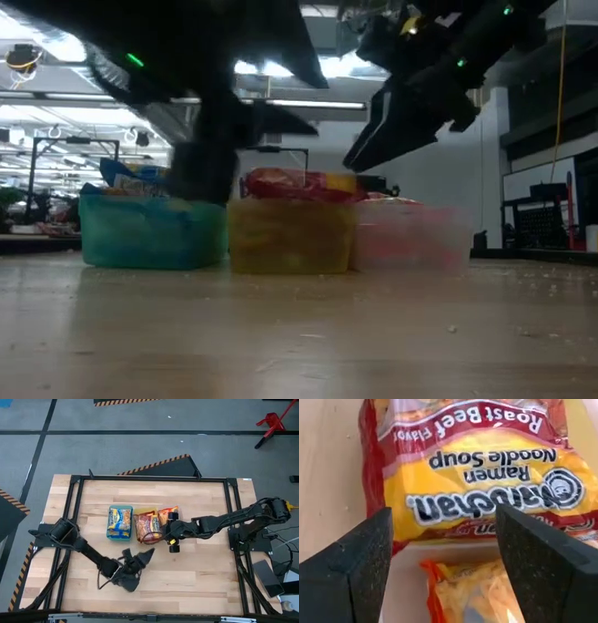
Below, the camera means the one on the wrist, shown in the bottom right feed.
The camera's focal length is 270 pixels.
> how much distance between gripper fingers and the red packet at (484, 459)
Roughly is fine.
The red packet at (484, 459) is 0.04 m away.
